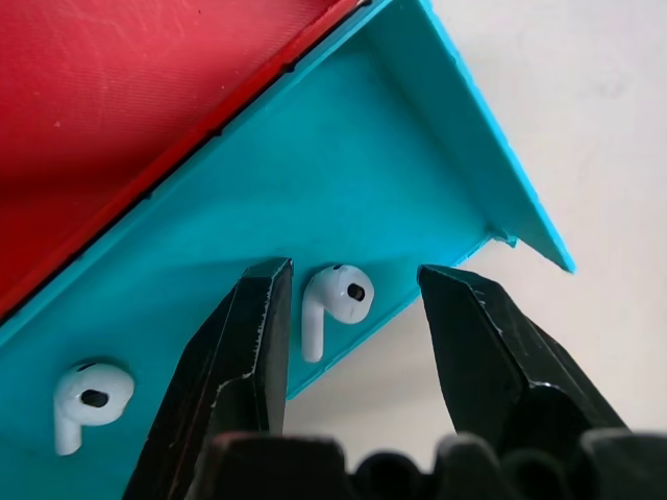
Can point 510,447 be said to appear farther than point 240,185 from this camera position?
No

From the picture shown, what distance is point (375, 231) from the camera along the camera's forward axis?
0.12 metres

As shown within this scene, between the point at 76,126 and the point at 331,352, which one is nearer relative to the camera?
the point at 76,126

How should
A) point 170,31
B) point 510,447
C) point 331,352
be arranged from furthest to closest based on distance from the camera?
point 331,352, point 170,31, point 510,447

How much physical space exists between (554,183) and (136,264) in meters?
0.12

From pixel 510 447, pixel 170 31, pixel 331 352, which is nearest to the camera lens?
pixel 510 447

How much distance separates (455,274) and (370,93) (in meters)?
0.05

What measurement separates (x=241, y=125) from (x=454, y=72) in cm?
3.9

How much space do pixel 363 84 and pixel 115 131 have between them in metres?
0.06

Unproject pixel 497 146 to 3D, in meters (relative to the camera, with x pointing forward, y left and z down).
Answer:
(0.079, -0.033, -0.020)

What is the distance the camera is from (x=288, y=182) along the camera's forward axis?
10.5 cm

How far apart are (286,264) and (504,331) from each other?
5.4 cm

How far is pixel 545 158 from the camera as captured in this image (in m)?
0.12

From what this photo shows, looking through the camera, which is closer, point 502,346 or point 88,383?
point 502,346

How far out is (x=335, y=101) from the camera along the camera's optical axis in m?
0.10

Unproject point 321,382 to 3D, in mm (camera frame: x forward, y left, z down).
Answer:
(123, 2, 40)

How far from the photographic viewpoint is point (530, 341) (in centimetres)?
6.9

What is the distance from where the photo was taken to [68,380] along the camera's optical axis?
4.01 inches

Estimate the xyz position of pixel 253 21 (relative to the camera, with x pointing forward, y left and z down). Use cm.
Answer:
(9.1, 1.7, -5.1)

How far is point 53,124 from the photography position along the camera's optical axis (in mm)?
90

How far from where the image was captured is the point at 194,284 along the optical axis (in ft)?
0.35

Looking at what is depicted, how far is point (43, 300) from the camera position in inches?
2.83

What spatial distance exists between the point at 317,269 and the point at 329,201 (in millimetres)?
19
